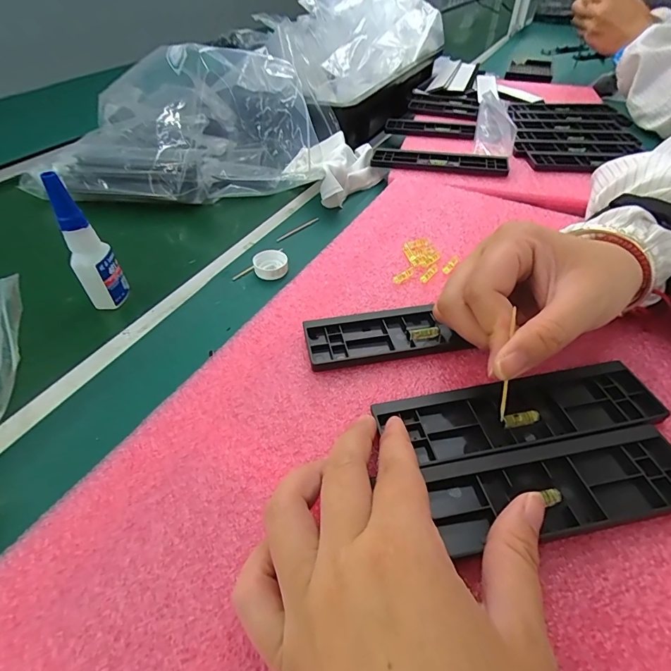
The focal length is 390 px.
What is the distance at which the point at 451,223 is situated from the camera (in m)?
0.39

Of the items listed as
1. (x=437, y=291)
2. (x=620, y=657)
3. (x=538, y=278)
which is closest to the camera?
(x=620, y=657)

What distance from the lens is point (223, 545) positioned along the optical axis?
0.18 meters

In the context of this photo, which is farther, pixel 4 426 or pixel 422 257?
pixel 422 257

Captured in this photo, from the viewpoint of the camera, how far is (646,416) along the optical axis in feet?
0.71

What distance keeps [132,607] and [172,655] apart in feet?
0.09

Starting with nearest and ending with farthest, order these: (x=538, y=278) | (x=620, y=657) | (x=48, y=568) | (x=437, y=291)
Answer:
(x=620, y=657) < (x=48, y=568) < (x=538, y=278) < (x=437, y=291)

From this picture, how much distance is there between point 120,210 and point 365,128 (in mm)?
358

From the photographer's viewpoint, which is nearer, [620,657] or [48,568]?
[620,657]

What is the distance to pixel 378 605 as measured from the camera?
0.11 meters

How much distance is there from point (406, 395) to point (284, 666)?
0.14 meters

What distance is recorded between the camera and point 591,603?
0.16 m

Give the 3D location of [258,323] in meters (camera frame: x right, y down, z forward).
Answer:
(-0.056, -0.008, 0.284)

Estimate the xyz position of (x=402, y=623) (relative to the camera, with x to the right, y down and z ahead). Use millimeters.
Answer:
(19, 80, 110)

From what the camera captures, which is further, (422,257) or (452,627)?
(422,257)

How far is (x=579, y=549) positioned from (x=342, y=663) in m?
0.12

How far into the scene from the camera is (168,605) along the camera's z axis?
16.4cm

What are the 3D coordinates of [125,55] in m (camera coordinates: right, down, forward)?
(-0.678, -0.905, 1.273)

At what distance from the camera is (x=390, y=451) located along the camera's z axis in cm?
18.1

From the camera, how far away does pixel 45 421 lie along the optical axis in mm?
245

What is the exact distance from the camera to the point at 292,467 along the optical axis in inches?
8.14

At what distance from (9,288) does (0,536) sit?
20.8 cm

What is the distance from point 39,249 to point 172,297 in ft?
0.82
